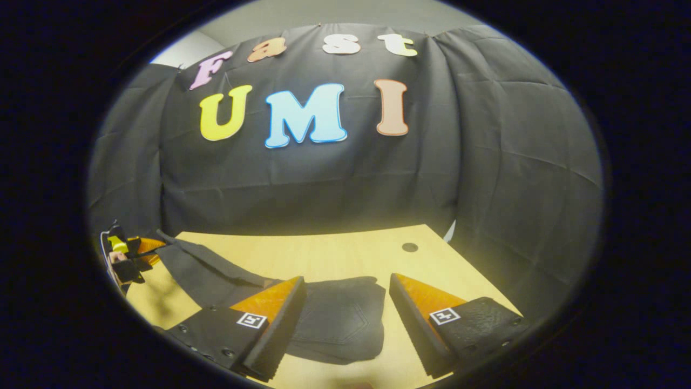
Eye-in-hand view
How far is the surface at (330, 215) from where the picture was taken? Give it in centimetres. The distance from the camera to the surface at (330, 215) is 71.2 centimetres.
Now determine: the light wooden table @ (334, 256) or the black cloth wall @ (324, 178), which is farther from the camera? Of the light wooden table @ (334, 256) and the black cloth wall @ (324, 178), the one with the larger depth is the black cloth wall.
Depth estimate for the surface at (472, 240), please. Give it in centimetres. Seen from the camera, the surface at (472, 240) lies at a depth of 59.7 centimetres.
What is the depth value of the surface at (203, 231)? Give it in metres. The surface at (203, 231) lies at roughly 0.669 metres from the camera.
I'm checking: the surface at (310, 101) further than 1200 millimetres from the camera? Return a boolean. false
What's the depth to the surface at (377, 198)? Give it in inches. The surface at (377, 198) sits 28.3 inches from the camera.
